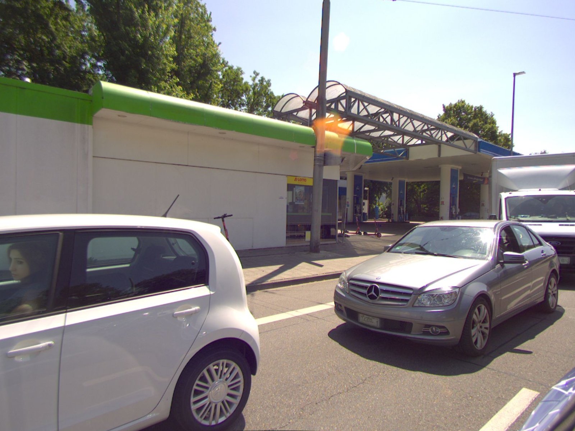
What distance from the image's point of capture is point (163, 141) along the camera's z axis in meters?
9.35

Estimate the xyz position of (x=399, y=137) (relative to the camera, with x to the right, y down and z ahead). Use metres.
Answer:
(7.18, -4.85, 23.22)

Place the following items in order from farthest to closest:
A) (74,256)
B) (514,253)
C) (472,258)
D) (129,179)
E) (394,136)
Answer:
(394,136)
(129,179)
(514,253)
(472,258)
(74,256)

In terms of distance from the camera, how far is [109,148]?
27.8ft

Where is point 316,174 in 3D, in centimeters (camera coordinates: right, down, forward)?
(92, -127, 1152)

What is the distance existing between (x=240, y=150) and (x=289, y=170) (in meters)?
2.05

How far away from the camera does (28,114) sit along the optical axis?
7.22 meters

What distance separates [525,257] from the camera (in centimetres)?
446

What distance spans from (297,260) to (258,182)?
114 inches

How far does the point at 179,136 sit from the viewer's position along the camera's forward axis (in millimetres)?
9647

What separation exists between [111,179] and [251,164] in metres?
4.21

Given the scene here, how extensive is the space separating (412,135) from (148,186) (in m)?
16.0

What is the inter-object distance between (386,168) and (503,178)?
67.6ft

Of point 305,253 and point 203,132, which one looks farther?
point 305,253

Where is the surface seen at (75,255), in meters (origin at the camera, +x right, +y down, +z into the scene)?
(-1.45, 0.26, 2.41)

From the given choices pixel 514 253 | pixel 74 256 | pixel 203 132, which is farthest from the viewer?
pixel 203 132

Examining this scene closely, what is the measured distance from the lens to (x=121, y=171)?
28.6ft

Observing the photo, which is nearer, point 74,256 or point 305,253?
point 74,256

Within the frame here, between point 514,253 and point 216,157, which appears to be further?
point 216,157

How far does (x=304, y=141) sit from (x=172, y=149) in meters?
4.03

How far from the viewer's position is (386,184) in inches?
2016

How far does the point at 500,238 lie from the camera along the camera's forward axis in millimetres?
5421

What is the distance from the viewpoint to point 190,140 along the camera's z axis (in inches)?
388
